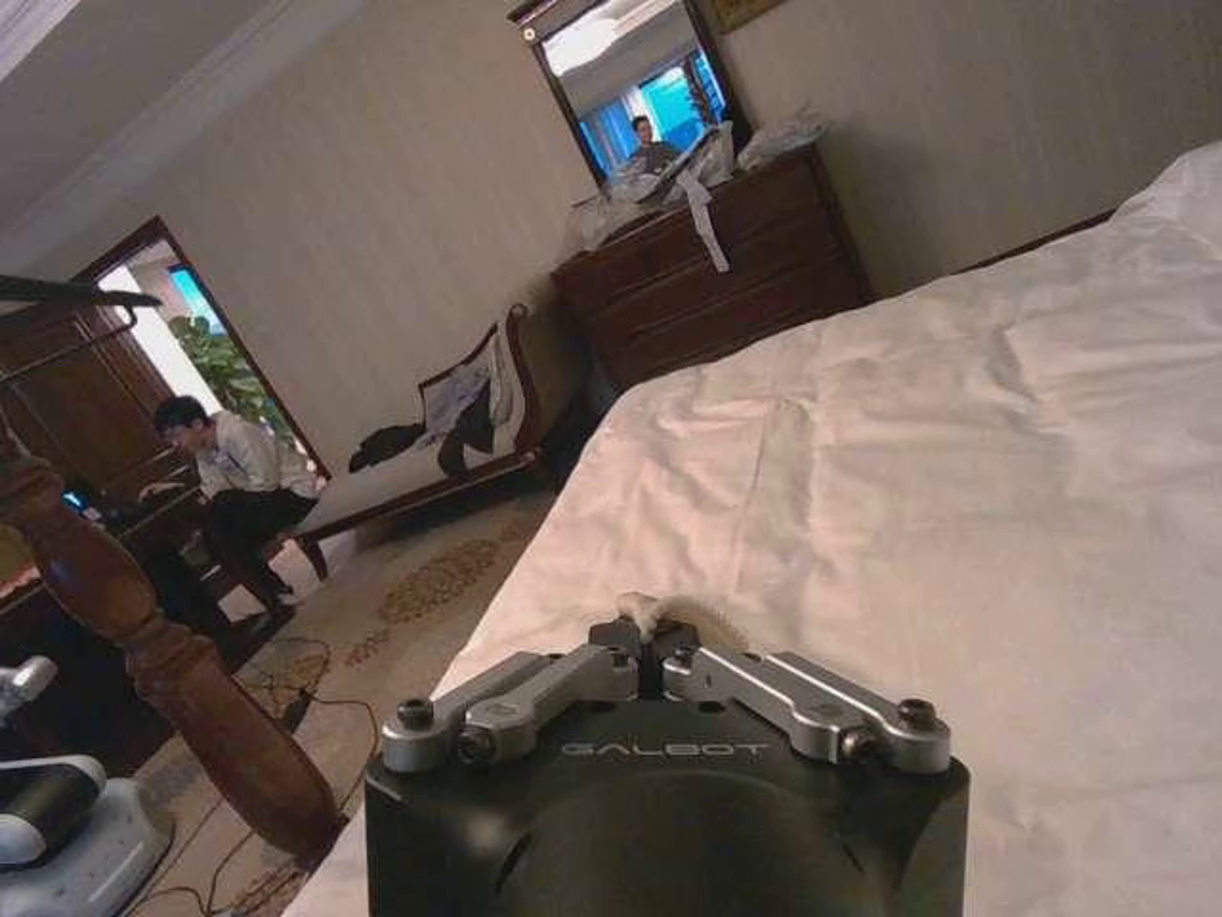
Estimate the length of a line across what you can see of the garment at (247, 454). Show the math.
True size ≈ 48.7 cm
Opposite edges: (197, 454), (300, 454)
Size in the image = 300 - 197 = 103 px
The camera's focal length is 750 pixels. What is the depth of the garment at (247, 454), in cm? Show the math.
Depth = focal length · true size / size in the image = 750 · 48.7 / 103 = 354.6 cm
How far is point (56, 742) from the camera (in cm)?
263.1
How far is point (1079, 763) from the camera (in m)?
0.477
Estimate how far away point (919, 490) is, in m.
0.831
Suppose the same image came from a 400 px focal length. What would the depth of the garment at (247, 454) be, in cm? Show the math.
Depth = focal length · true size / size in the image = 400 · 48.7 / 103 = 189.1 cm
